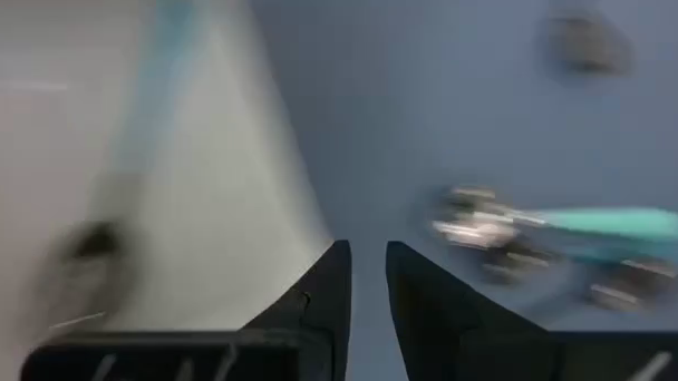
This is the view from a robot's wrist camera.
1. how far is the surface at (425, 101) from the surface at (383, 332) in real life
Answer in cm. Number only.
14.5
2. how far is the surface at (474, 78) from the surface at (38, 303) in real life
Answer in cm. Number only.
27.4
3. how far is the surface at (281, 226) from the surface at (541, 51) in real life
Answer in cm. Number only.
21.5
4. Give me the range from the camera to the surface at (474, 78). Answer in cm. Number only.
23.7
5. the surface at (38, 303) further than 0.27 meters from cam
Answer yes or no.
No.
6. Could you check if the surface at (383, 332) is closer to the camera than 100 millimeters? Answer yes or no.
No.
